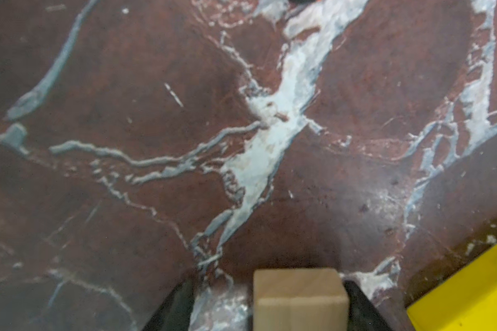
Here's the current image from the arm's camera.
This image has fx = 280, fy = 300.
Prompt: gap between jaw tips and the joined yellow bar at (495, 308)? (in cm)
Response: 8.3

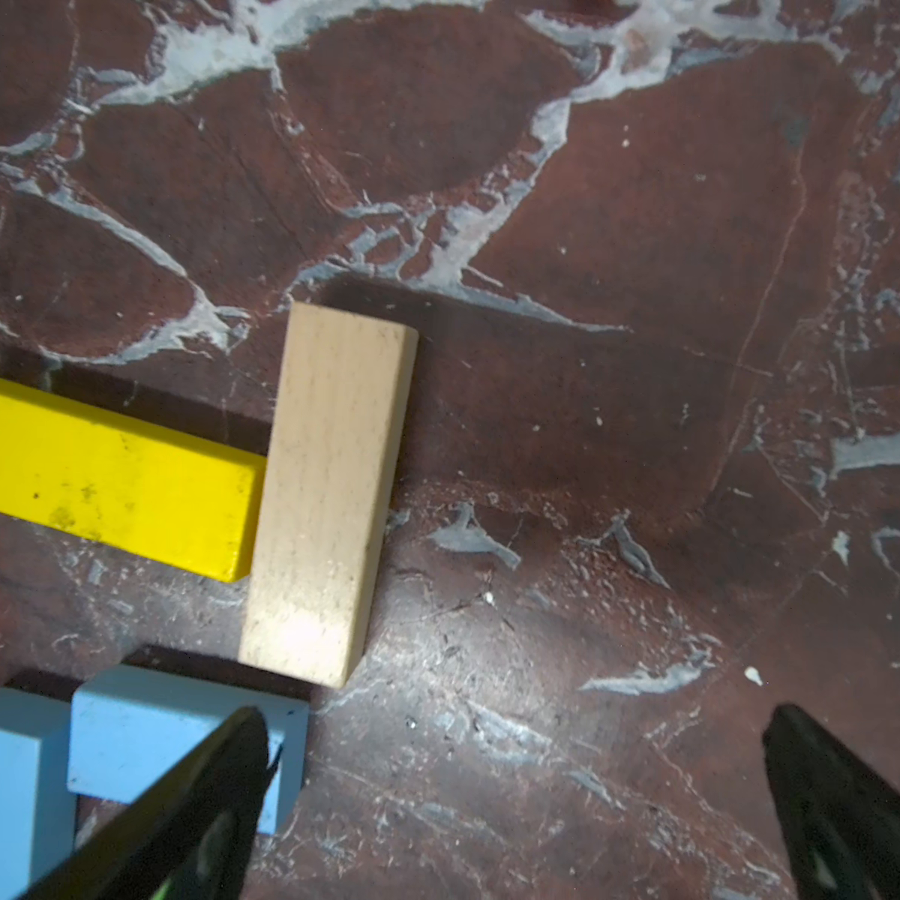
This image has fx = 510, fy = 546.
Prompt: gap between jaw tips and the yellow bar at (73, 466)? (in cm)
Response: 13.0

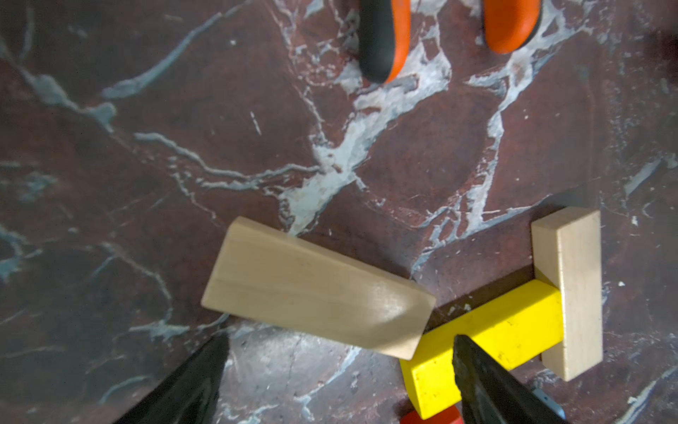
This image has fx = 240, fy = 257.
Prompt: gap between jaw tips and the joined yellow bar? (in cm)
Response: 9.1

